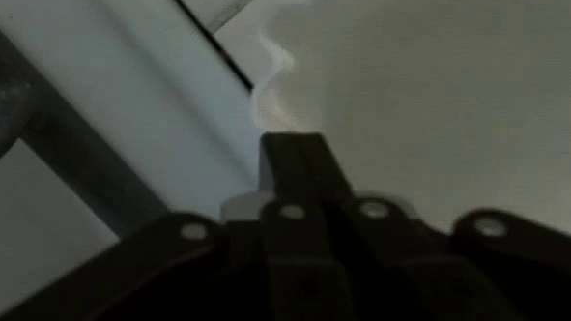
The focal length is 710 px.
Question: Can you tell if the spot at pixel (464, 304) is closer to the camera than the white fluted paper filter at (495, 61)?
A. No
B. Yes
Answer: B.

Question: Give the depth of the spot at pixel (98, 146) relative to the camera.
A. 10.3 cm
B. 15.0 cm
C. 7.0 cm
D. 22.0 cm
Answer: D.

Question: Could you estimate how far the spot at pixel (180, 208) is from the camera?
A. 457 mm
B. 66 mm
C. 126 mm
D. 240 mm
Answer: D.

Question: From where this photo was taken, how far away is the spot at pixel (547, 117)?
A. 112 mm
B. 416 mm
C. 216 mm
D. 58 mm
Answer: C.

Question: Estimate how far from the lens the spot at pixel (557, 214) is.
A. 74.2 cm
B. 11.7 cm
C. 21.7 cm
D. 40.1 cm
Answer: C.

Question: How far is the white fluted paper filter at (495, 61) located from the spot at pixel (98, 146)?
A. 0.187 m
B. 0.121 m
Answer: B.

